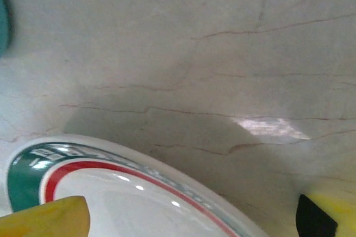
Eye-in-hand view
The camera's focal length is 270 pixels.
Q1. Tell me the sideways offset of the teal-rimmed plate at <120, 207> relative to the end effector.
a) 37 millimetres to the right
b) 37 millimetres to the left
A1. b) 37 millimetres to the left

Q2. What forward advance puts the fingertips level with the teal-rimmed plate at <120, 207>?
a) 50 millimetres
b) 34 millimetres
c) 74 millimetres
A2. b) 34 millimetres

